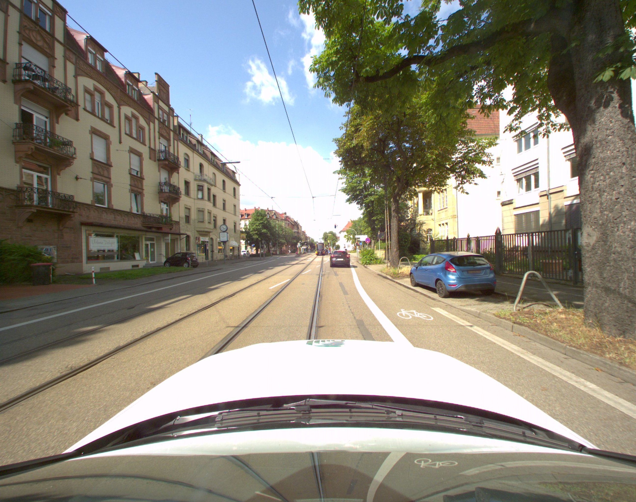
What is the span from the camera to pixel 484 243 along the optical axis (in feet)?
42.9

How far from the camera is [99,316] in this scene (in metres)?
5.98

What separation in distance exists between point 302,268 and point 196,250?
63.5 feet

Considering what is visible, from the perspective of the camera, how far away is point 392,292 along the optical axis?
352 inches

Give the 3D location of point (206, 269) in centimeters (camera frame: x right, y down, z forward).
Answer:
(-1097, 184, 2260)

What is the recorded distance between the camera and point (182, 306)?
6.90 meters

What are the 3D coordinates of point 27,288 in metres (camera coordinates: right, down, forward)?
(-13.12, 1.73, 10.57)

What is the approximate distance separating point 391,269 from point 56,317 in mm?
13552

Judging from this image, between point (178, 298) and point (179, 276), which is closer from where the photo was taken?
point (178, 298)

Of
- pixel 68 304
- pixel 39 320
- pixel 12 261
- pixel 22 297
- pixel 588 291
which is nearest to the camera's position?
pixel 588 291

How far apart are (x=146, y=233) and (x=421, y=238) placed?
31248 mm

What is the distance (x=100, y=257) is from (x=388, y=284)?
1015 inches

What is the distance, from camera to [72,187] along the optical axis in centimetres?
1651

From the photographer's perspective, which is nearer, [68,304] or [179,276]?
[68,304]

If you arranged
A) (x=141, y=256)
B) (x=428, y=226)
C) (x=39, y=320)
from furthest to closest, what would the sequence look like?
(x=428, y=226) > (x=141, y=256) > (x=39, y=320)

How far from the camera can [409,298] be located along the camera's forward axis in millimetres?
7777

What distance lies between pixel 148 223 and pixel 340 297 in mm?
24123

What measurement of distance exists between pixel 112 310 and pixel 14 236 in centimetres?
1339

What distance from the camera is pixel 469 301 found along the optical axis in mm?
7141

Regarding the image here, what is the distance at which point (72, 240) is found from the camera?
54.0ft

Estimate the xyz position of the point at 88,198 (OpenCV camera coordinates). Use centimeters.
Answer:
(-1732, -376, 1766)

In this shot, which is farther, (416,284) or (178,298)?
(416,284)

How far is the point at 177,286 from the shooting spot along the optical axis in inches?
446
